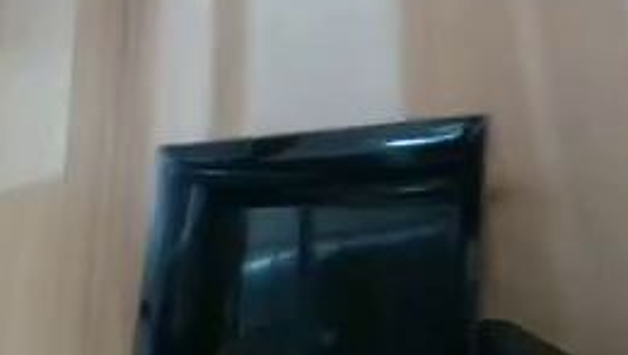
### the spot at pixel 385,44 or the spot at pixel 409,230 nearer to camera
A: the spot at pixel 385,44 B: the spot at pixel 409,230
B: the spot at pixel 409,230

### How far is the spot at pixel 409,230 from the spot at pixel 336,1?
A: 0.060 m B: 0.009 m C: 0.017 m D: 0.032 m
A: 0.060 m

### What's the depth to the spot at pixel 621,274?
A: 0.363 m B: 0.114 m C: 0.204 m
B: 0.114 m

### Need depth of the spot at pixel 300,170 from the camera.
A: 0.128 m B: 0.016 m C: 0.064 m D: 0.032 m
A: 0.128 m

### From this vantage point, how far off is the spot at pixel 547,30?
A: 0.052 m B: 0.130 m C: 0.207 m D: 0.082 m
B: 0.130 m

